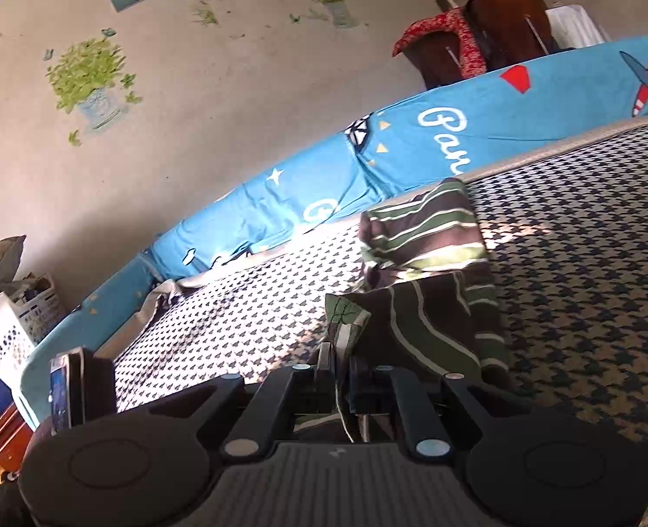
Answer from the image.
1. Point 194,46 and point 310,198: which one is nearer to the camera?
point 310,198
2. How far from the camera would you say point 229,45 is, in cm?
107.1 centimeters
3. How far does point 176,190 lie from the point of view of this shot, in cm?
105.6 centimeters
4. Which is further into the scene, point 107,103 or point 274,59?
point 274,59
